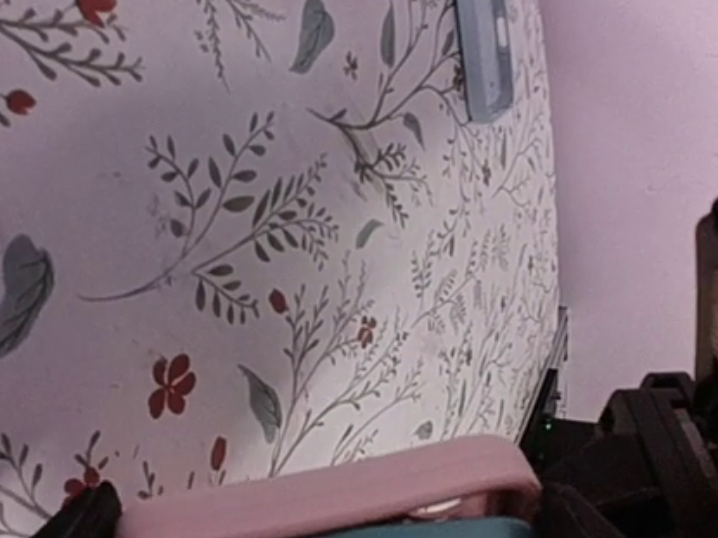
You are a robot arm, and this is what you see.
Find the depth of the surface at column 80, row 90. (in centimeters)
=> about 11.0 cm
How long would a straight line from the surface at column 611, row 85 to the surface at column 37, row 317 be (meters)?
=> about 0.617 m
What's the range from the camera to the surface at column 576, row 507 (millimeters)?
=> about 86 mm
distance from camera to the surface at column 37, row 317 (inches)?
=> about 4.2 in
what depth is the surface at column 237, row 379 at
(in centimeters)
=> about 16.4 cm
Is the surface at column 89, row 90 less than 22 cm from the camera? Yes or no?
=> yes
